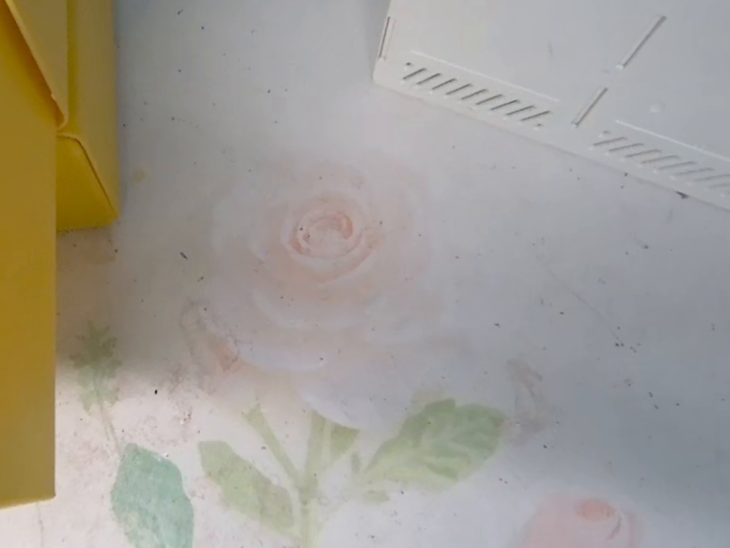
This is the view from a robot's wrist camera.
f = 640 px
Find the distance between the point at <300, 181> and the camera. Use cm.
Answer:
29.2
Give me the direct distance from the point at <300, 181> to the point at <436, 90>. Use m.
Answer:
0.067
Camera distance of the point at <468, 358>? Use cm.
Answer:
28.0
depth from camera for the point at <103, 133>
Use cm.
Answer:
25.0
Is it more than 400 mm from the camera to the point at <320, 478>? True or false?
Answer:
False
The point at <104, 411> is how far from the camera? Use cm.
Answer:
24.8
